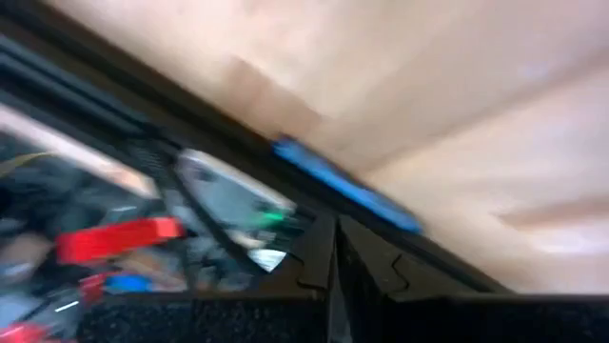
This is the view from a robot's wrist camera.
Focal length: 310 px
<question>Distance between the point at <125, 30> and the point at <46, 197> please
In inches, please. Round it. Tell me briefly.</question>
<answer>The point at <46, 197> lies at a distance from the point at <125, 30> of about 140 in.</answer>
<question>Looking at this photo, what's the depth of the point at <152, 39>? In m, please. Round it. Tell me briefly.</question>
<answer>Looking through the camera, the point at <152, 39> is about 0.11 m away.</answer>
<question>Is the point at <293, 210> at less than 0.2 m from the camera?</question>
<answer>yes</answer>
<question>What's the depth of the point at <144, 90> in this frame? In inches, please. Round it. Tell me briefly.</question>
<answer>The camera sees the point at <144, 90> at a depth of 5 in.</answer>
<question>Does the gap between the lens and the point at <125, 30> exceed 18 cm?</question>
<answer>no</answer>
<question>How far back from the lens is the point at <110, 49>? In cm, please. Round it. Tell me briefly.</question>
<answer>The point at <110, 49> is at a depth of 12 cm.</answer>
